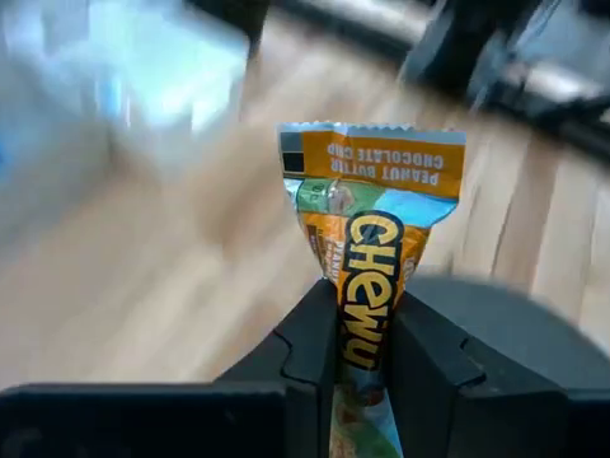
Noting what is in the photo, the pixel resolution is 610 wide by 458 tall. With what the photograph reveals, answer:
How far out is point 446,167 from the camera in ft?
0.271

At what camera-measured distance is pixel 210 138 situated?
42.6 cm

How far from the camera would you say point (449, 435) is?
6.0 centimetres

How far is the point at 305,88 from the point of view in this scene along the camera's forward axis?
21.95 inches

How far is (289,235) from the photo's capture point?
1.339 feet

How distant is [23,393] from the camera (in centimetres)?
3.5

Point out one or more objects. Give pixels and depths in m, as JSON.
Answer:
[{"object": "orange-wrapped granola bar", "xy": [365, 275], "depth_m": 0.086}]

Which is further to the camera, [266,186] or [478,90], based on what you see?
[478,90]

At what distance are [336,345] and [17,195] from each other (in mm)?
329

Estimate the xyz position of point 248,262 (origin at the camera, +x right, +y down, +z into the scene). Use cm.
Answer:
(-5.2, 3.1, 38.4)

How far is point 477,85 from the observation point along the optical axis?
564 mm

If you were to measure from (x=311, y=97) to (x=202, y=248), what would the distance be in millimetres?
272

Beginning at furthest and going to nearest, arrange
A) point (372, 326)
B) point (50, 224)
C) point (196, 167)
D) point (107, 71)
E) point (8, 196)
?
point (107, 71) > point (196, 167) > point (50, 224) > point (8, 196) > point (372, 326)

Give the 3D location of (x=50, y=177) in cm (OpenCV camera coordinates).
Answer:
(-20.7, -4.2, 34.4)

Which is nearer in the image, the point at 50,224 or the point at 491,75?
the point at 50,224

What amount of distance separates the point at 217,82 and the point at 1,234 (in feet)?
0.850

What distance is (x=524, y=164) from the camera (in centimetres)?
52.8

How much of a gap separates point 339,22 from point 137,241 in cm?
47.9
